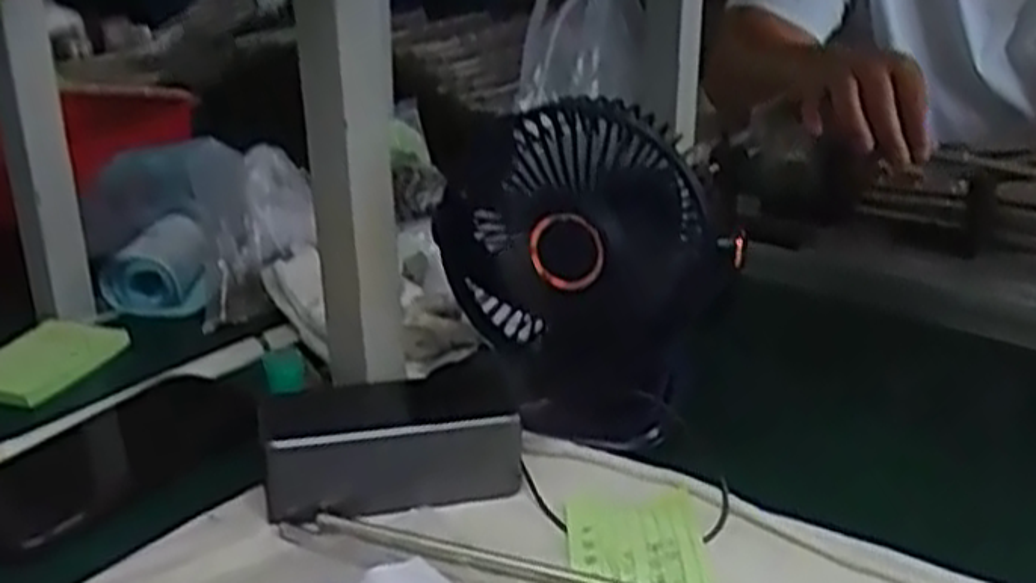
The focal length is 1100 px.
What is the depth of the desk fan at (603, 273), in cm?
60.6
